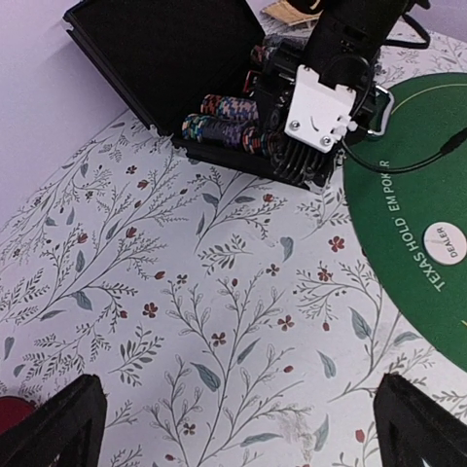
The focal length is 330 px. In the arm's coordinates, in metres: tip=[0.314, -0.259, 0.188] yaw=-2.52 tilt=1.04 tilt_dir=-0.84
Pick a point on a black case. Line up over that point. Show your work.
Black case: pixel (166, 53)
Going straight down, the gripper lands at: (282, 413)
Error right in the image ~ -0.111 m
Error up in the image ~ 0.403 m
Image right, in the arm's axes = (cos(yaw), sin(yaw)) = (cos(-2.52), sin(-2.52)) = (-0.813, -0.582)
Image up, in the arm's axes = (-sin(yaw), cos(yaw)) = (0.582, -0.813)
Move = error right * image right + error up * image up = -0.111 * (-0.813, -0.582) + 0.403 * (0.582, -0.813) = (0.325, -0.263) m
New position = tip + move = (0.314, -0.259) + (0.325, -0.263) = (0.639, -0.522) m
Distance to move = sqrt(0.325**2 + (-0.263)**2) = 0.418 m
Lined up before moving (within 0.02 m)? 0.418 >= 0.02, so no
